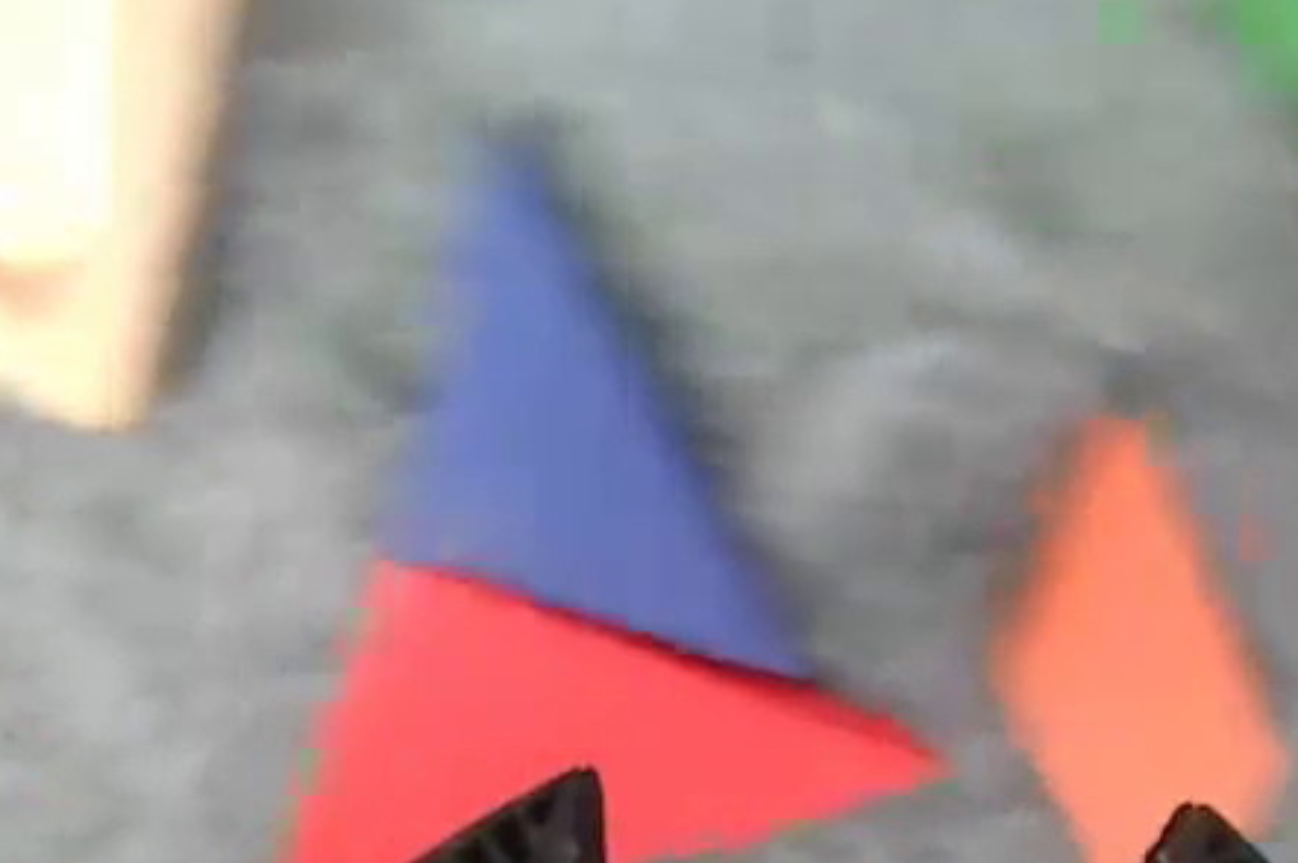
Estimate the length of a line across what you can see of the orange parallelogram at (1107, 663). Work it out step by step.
True size ~ 3.0 cm
Endpoints: (1005, 709), (1228, 611)
Size in pixels = sqrt((1228 - 1005)**2 + (709 - 611)**2) = 244 px
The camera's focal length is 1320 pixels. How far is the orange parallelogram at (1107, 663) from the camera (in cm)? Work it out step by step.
Distance = focal length * true size / size in pixels = 1320 * 3.0 / 244 = 16.2 cm
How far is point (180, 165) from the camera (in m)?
0.140
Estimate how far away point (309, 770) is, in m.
0.179
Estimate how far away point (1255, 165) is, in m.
0.144
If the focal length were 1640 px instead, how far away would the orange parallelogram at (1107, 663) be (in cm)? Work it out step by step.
Distance = focal length * true size / size in pixels = 1640 * 3.0 / 244 = 20.2 cm
